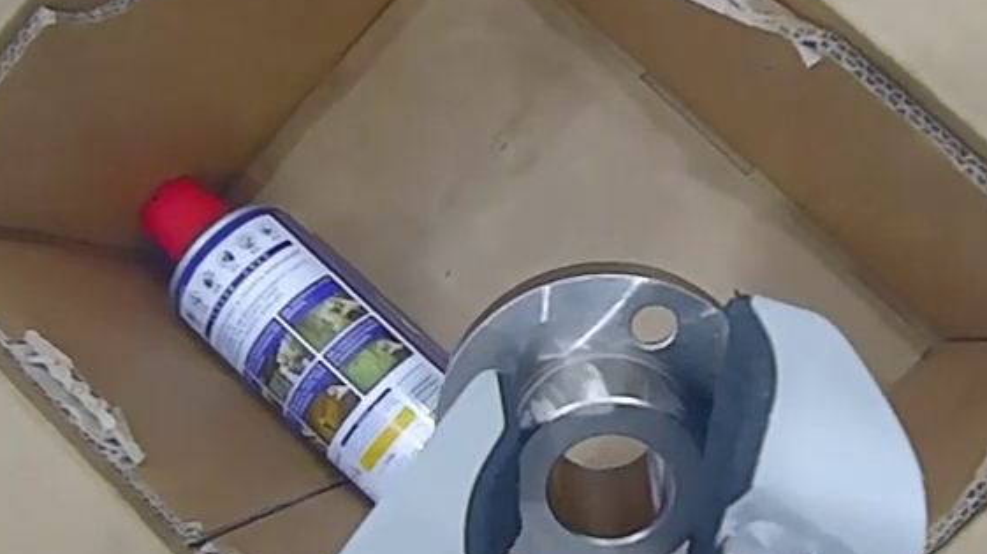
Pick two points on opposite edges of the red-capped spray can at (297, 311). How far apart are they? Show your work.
Actual size ≈ 6.3 cm
Edges: (238, 375), (343, 264)
Size in pixels = √((343 − 238)² + (375 − 264)²) = 153 px
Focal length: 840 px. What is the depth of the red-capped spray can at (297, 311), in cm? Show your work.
Depth = focal length × actual size ÷ size in pixels = 840 × 6.3 ÷ 153 = 34.6 cm
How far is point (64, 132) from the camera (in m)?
0.291
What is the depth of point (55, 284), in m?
0.315
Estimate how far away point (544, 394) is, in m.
0.132
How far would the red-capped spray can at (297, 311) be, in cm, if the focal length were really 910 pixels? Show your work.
Depth = focal length × actual size ÷ size in pixels = 910 × 6.3 ÷ 153 = 37.5 cm
